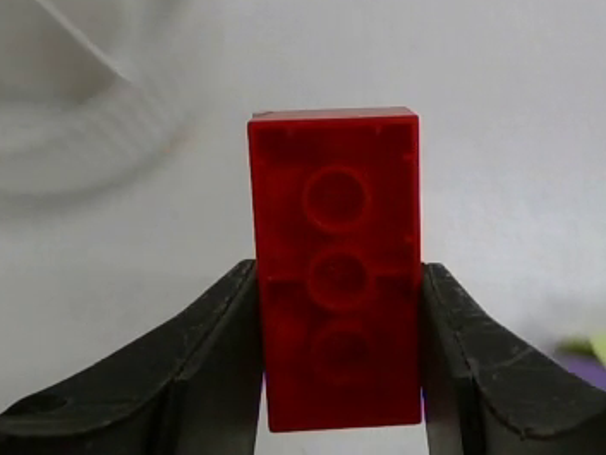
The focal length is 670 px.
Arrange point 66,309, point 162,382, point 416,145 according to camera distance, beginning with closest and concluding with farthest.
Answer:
1. point 162,382
2. point 416,145
3. point 66,309

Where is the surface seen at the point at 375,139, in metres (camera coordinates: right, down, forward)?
(0.013, -0.016, 0.119)

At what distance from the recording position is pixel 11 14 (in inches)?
8.89

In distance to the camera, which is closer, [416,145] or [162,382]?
[162,382]

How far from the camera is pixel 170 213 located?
0.300 meters

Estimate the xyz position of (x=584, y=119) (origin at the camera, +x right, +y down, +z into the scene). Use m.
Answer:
(0.133, -0.051, 0.304)

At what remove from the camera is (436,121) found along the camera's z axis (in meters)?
0.305

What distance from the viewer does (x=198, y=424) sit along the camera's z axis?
0.292 feet

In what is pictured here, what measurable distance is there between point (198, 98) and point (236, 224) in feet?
0.197

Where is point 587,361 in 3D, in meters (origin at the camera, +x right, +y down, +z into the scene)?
(0.113, 0.053, 0.259)

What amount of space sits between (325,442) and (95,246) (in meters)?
0.129

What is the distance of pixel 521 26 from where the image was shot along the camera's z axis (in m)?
0.311

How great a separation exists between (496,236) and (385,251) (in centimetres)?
18.8

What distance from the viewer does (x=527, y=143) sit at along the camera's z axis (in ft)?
0.994

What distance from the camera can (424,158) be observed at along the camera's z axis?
0.303 m

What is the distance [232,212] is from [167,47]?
83 millimetres

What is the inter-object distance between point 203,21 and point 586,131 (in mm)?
186

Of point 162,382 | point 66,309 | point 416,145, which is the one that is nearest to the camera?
point 162,382

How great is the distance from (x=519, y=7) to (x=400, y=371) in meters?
0.243

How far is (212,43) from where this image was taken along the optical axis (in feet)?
1.023

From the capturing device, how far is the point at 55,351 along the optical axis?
0.293m

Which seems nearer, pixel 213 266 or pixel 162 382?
pixel 162 382

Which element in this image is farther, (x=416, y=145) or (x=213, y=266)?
(x=213, y=266)
